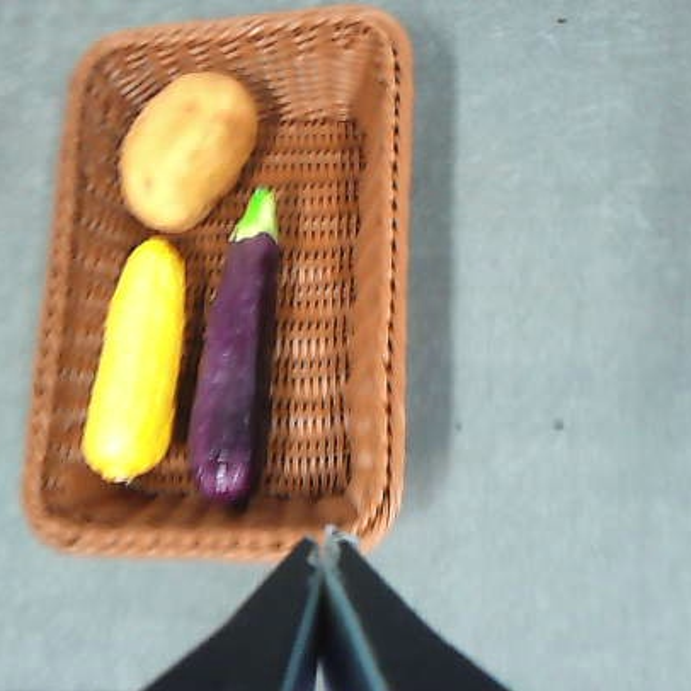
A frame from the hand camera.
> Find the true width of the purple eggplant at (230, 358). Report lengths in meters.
0.03 m
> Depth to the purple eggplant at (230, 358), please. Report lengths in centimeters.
39 cm
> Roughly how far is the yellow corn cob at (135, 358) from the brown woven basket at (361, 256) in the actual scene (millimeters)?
133 mm
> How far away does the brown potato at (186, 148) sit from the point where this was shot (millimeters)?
405 mm
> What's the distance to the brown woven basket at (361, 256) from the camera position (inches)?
16 in
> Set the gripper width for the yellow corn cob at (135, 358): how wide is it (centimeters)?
4 cm
